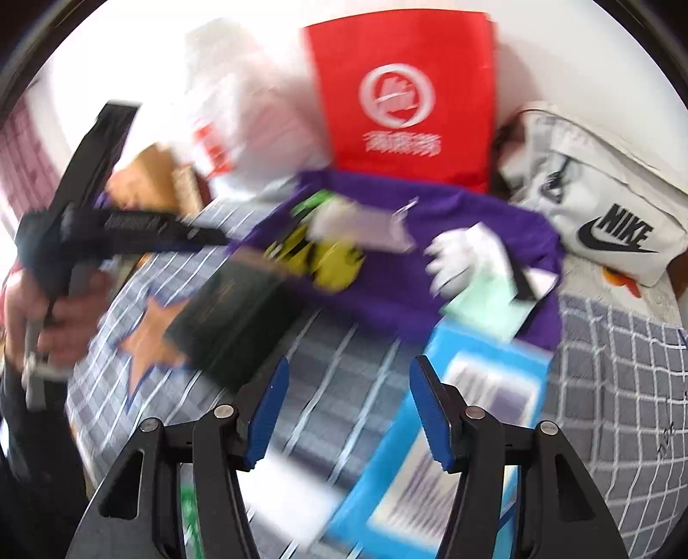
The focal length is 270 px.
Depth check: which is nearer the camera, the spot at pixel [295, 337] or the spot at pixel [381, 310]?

spot at pixel [381, 310]

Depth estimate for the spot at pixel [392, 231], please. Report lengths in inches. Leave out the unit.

12

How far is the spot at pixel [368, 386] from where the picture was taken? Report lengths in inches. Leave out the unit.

8

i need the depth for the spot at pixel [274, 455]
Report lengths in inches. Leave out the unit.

7

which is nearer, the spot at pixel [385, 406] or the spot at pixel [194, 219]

spot at pixel [385, 406]

